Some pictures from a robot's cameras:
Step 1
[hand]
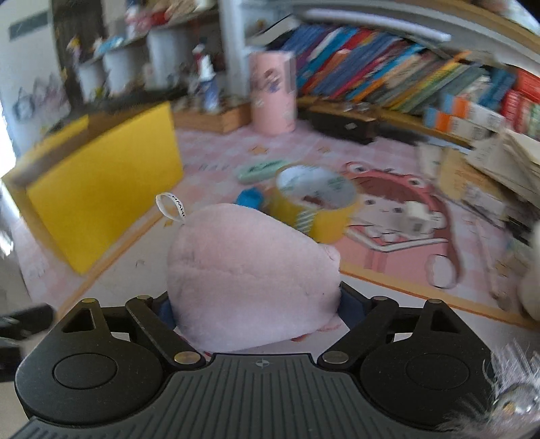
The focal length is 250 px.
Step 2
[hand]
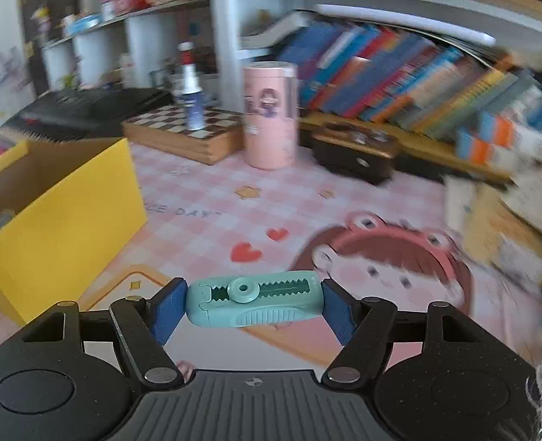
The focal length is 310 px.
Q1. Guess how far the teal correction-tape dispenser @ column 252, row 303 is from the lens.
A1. 0.12 m

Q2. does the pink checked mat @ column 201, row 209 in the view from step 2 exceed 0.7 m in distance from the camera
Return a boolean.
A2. false

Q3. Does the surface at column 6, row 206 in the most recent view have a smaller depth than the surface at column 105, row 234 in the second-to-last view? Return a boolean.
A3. false

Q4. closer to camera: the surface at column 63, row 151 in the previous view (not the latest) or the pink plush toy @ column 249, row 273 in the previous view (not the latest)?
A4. the pink plush toy @ column 249, row 273 in the previous view (not the latest)

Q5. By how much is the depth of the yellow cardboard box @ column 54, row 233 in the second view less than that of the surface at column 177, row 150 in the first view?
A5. 0.09 m

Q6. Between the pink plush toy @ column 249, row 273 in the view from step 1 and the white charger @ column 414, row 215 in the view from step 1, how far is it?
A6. 0.21 m

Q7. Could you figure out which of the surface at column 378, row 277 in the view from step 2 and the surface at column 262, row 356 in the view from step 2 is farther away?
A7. the surface at column 378, row 277 in the view from step 2

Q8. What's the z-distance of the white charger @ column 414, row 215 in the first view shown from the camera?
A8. 0.23 m

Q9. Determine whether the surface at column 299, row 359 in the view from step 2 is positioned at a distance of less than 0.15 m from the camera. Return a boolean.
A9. false

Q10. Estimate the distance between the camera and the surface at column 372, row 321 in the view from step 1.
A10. 0.07 m

